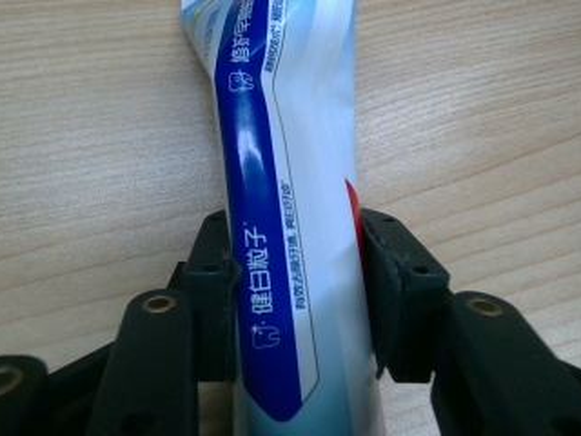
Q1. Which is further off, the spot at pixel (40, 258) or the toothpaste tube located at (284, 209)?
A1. The spot at pixel (40, 258)

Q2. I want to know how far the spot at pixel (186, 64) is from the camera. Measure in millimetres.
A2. 122 mm

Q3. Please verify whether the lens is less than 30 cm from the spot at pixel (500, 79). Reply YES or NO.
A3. YES

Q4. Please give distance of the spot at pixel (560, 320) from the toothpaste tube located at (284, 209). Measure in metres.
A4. 0.100 m

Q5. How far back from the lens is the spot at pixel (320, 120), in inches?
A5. 3.4 in

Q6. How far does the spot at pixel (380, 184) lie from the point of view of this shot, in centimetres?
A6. 12.4 cm

